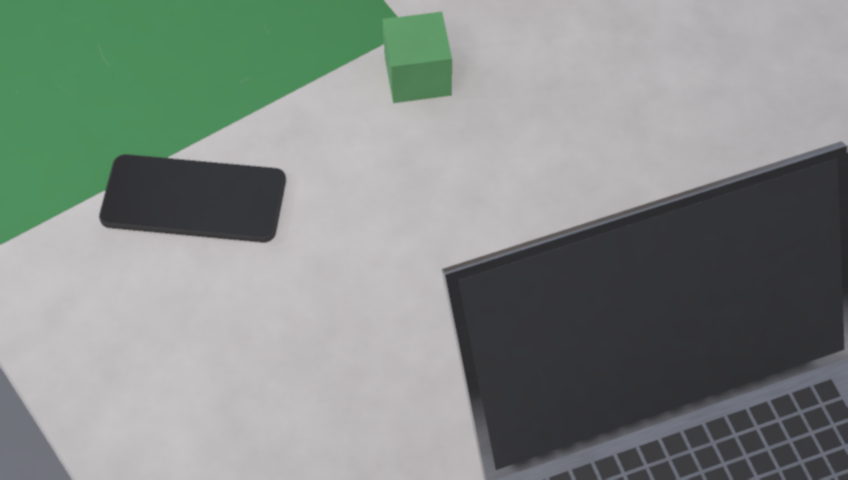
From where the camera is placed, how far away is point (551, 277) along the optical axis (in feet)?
3.582

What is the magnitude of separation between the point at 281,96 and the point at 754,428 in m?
0.515

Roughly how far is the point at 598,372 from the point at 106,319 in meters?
0.413

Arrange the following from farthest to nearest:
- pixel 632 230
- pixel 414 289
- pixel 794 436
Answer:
pixel 414 289 > pixel 794 436 > pixel 632 230

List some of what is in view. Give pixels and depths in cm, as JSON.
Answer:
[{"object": "cube", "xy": [417, 57], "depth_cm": 132.5}]

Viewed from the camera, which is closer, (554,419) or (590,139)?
(554,419)

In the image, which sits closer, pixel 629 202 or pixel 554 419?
pixel 554 419

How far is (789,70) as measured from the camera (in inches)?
54.41

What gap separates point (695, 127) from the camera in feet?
4.429

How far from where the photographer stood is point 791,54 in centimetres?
139.1

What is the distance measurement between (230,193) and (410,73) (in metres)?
0.191

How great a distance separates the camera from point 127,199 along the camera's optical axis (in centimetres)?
130.6

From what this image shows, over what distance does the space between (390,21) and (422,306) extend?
0.878ft

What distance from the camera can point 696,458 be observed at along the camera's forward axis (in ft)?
3.845

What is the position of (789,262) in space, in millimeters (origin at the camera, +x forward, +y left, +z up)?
(1152, -279, -17)

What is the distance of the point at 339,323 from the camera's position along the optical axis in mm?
1251

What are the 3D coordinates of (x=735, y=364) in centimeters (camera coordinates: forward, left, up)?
(118.3, -24.5, -9.8)

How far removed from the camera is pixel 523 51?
139.6 centimetres
